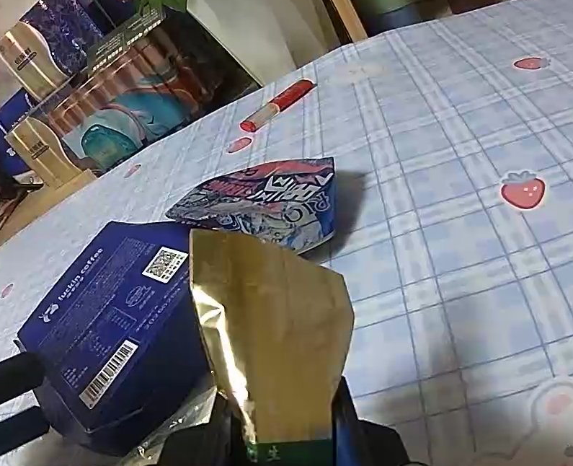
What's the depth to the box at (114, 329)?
It's about 22.0cm away.
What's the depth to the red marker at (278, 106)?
It's about 43.1cm away.
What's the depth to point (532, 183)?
It's about 20.9cm away.
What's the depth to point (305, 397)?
It's about 9.9cm away.
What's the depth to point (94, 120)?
It's about 57.4cm away.
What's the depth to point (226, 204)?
It's about 26.4cm away.
